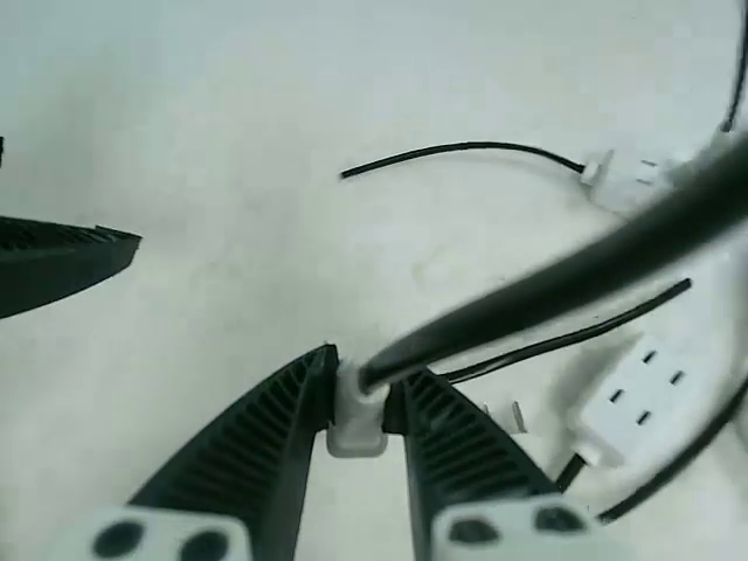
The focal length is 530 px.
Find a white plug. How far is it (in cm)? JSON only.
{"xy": [353, 430], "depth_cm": 12.4}
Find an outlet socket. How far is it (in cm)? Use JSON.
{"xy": [637, 403], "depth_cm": 22.6}
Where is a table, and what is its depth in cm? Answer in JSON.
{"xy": [234, 92], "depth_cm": 32.4}
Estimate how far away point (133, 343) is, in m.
0.26
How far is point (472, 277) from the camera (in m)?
0.26
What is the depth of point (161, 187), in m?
0.30
